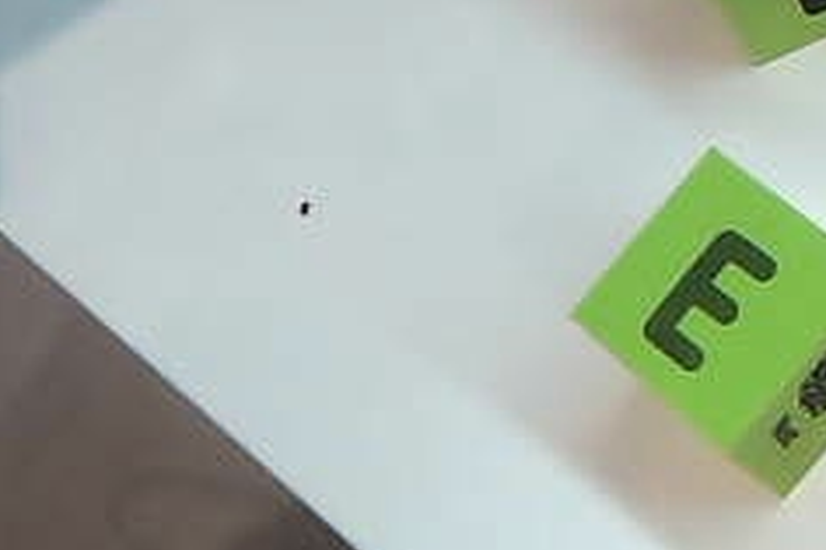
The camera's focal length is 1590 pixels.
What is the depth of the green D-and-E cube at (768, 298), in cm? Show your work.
Real size ≈ 4.9 cm
Edge pixels: (675, 409), (825, 232)
Size in the image = √((825 − 675)² + (409 − 232)²) = 232 px
Depth = focal length × real size ÷ size in the image = 1590 × 4.9 ÷ 232 = 33.6 cm
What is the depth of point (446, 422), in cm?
41.7
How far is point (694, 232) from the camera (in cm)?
34.9
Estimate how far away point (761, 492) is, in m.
0.38
